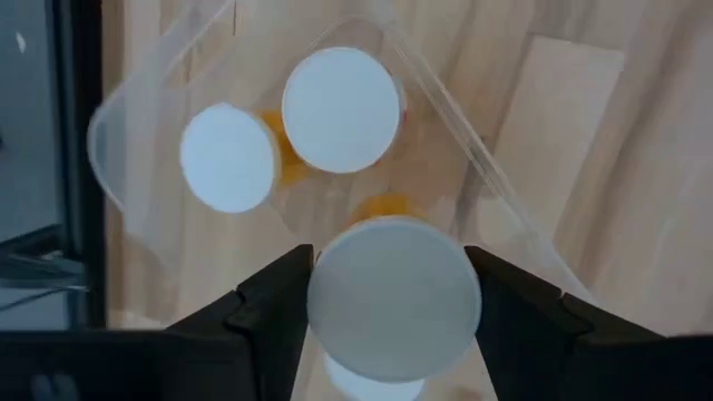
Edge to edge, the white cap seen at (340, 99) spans 42 millimetres.
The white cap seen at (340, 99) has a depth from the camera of 126 millimetres.
